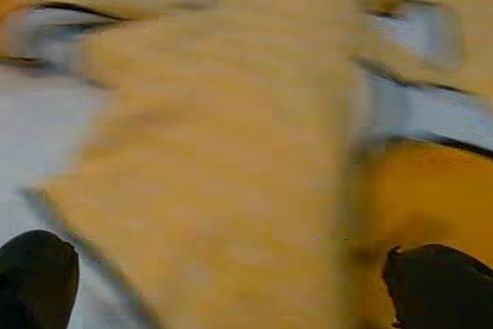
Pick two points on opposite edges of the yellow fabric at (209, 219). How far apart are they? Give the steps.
Real size ≈ 14.7 cm
Endpoints: (61, 217), (338, 222)
Apparent size = √((338 - 61)² + (222 - 217)²) = 277 px
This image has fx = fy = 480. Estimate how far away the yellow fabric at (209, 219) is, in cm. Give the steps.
Distance from the camera = focal length × real size / apparent size = 480 × 14.7 / 277 = 25.5 cm
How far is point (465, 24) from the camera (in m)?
0.323
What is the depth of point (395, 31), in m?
0.337
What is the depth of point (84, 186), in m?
0.276
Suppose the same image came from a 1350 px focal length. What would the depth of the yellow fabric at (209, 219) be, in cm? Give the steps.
Distance from the camera = focal length × real size / apparent size = 1350 × 14.7 / 277 = 71.6 cm
